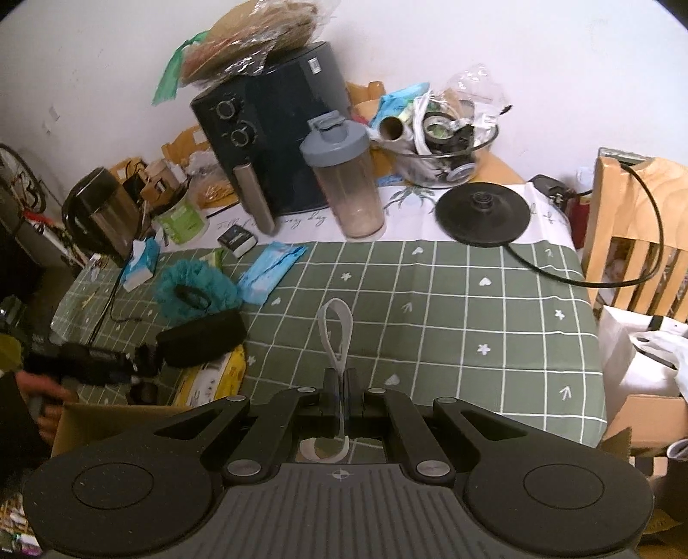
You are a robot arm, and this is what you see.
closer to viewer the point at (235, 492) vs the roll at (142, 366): The point at (235, 492)
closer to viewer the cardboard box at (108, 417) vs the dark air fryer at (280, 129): The cardboard box
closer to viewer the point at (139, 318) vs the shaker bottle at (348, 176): The shaker bottle at (348, 176)
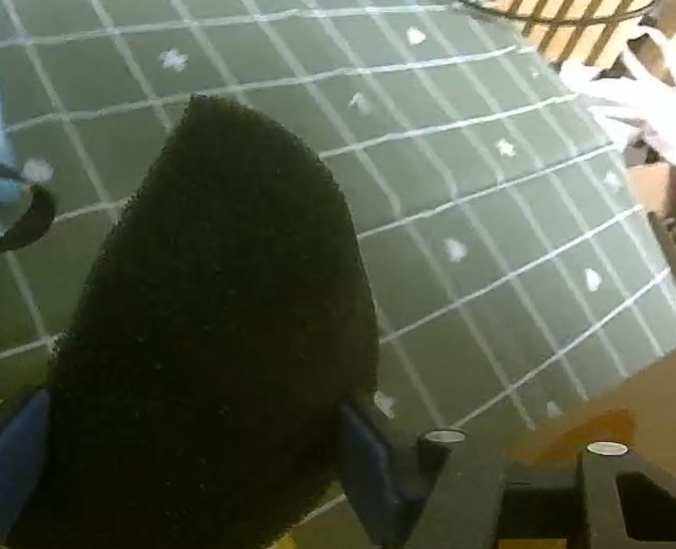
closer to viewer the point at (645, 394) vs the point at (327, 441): The point at (327, 441)
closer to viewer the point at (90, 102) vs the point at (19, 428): The point at (19, 428)
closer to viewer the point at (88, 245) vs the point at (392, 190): The point at (88, 245)
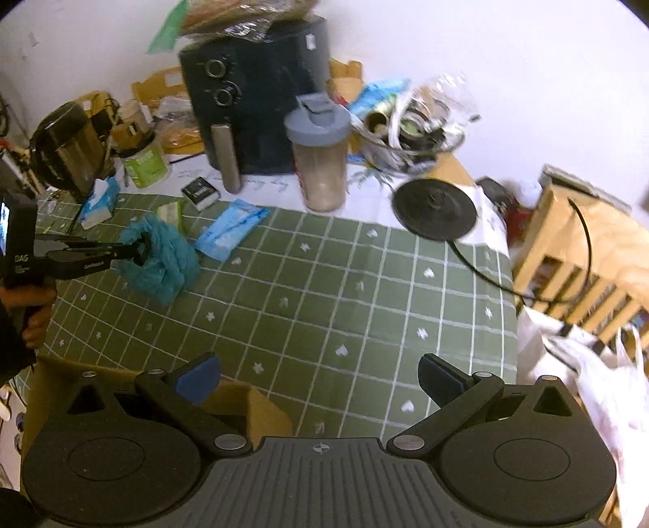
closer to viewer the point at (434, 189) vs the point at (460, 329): The point at (460, 329)
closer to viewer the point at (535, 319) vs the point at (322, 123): The point at (322, 123)
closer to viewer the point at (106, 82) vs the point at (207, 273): The point at (207, 273)
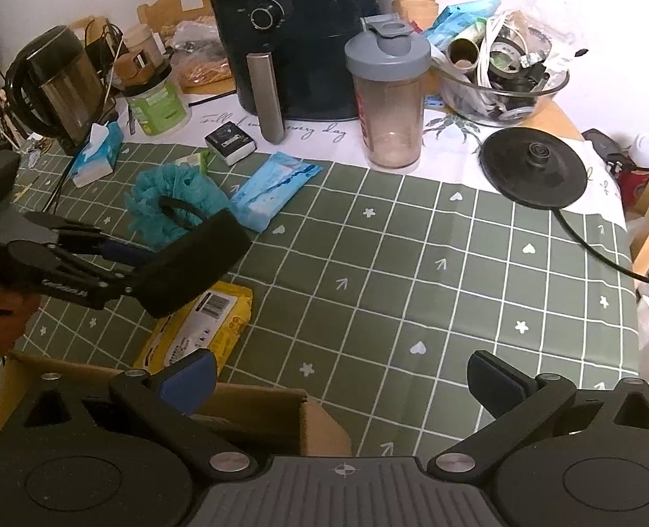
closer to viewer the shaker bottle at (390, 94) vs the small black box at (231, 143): The shaker bottle
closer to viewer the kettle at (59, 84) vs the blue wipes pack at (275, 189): The blue wipes pack
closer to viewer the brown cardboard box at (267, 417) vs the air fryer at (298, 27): The brown cardboard box
